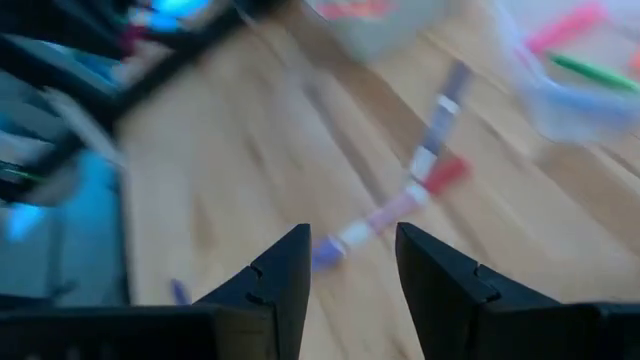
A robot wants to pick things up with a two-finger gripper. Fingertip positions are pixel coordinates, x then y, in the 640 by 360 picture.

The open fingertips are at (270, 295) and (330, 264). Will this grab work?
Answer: No

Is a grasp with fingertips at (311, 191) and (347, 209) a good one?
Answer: No

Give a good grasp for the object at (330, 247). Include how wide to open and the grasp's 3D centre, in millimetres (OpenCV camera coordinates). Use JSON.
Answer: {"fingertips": [[322, 234], [335, 270]], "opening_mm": 39, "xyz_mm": [4, 69, 315]}

